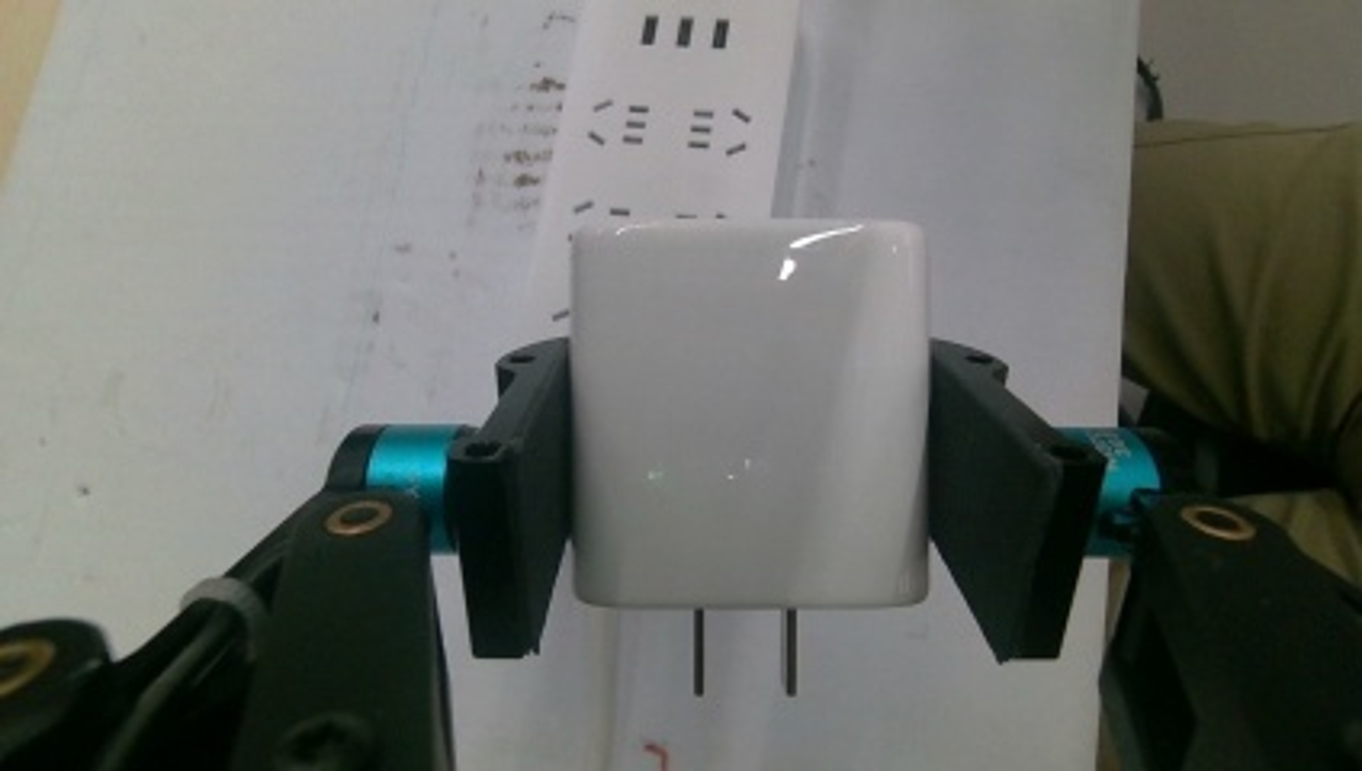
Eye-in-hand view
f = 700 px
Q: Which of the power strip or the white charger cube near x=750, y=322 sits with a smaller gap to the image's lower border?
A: the white charger cube
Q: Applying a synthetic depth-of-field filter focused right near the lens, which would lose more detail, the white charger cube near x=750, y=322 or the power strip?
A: the power strip
